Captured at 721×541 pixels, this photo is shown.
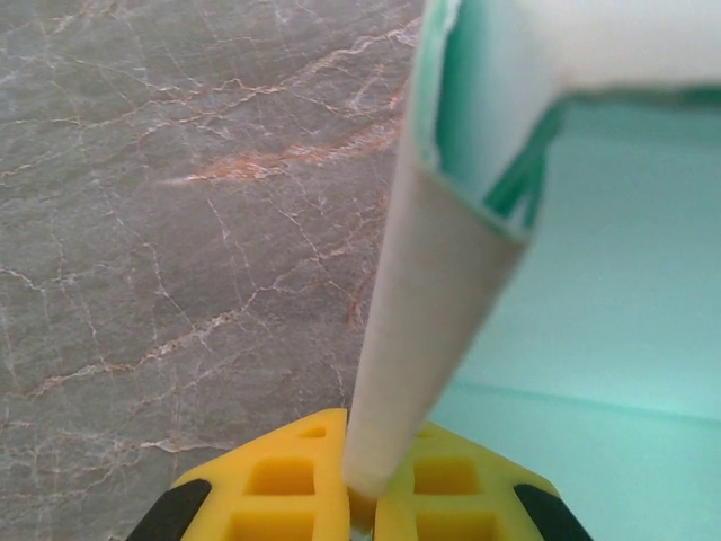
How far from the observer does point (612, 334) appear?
0.12 meters

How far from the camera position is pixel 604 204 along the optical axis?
0.13 meters

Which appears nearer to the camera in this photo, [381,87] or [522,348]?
[522,348]

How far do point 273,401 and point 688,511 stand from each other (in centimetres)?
10.8

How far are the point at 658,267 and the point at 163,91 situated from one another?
0.17 metres

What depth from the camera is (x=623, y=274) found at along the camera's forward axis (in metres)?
0.13

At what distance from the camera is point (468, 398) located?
0.12m

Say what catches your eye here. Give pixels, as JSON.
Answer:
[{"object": "paper box", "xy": [438, 293]}]

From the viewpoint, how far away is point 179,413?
0.386ft

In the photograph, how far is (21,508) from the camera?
10.9cm

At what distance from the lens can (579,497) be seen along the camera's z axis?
0.11m

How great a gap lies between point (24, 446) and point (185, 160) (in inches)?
3.64

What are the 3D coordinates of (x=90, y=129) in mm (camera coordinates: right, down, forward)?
(-89, -48, 148)

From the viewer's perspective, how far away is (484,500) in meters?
0.06

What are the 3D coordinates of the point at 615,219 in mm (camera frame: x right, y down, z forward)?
(77, -15, 131)

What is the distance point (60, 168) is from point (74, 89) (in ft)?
0.11
